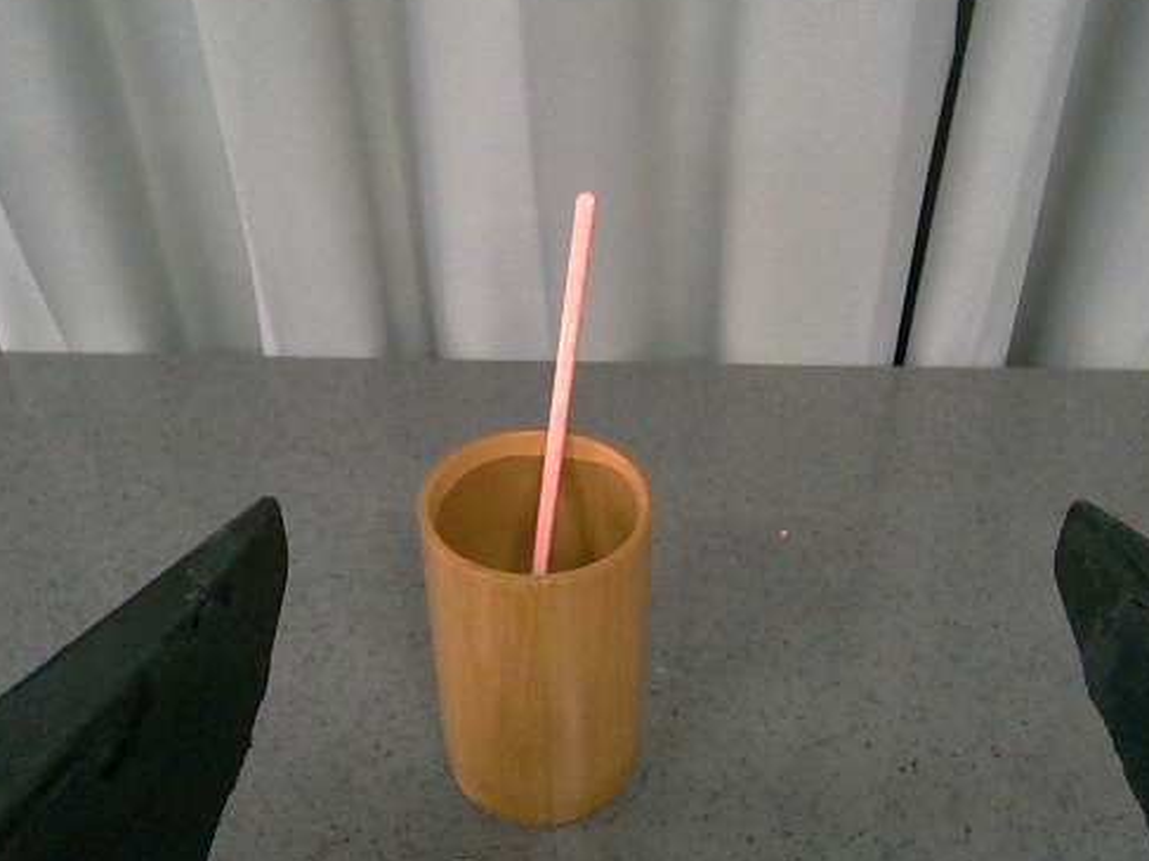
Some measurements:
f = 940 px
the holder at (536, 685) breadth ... 0.076m
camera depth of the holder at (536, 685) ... 0.315m
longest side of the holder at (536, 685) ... 0.147m
